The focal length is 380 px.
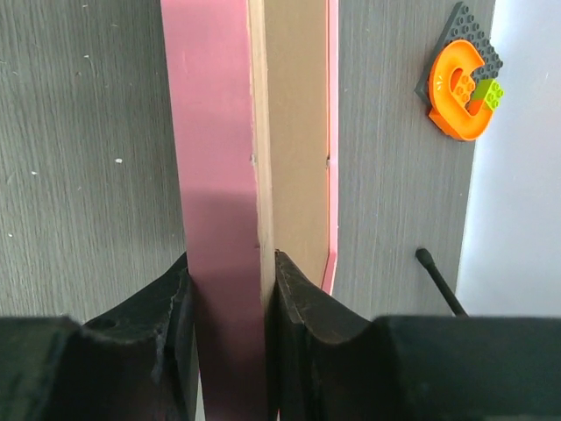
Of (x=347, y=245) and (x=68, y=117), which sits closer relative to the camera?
(x=68, y=117)

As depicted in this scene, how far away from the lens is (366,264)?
500 mm

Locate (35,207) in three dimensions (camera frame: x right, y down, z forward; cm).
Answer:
(-18.5, -0.2, 26.9)

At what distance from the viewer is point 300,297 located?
0.094m

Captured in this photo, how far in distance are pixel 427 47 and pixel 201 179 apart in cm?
47.5

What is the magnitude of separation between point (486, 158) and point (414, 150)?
164 millimetres

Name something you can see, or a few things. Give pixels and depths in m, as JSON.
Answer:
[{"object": "thin black rod", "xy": [437, 281], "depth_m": 0.526}]

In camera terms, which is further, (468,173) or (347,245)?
(468,173)

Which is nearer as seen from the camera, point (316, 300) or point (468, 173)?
point (316, 300)

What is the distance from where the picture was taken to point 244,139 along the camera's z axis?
3.66 inches

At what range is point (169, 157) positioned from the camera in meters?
0.322

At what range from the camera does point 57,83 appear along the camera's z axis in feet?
0.860

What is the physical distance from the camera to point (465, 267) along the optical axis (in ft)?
2.102

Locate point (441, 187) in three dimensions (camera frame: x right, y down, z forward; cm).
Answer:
(22.6, -3.3, 55.8)

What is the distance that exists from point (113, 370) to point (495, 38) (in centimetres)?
66.7

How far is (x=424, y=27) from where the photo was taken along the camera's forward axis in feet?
1.549

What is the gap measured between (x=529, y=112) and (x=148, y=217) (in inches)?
20.80

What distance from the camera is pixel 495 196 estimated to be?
0.597 m
